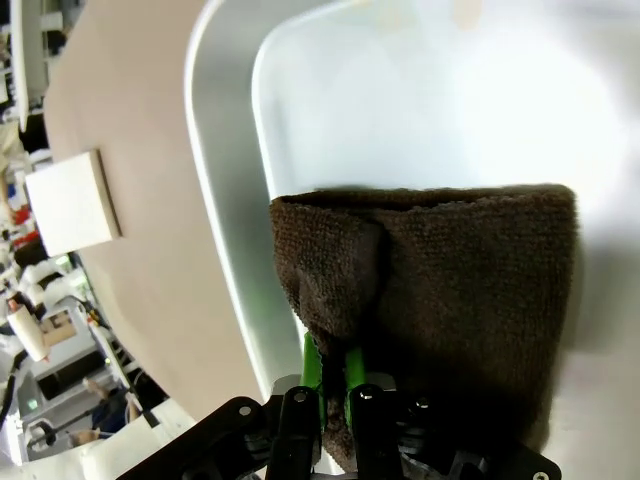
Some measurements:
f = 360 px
Q: Need depth of pixel 451,158 from the camera.
A: Its depth is about 10.3cm.
Q: Need depth of pixel 139,69 from the camera.
A: Its depth is about 22.0cm.
Q: Need depth of pixel 285,221 from the camera.
A: Its depth is about 13.7cm.
Q: Need depth of pixel 198,249 from the camera.
A: Its depth is about 24.7cm.
Q: Need depth of pixel 403,102 from the camera.
A: Its depth is about 10.6cm.
Q: Need depth of pixel 535,85 from the camera.
A: Its depth is about 7.7cm.
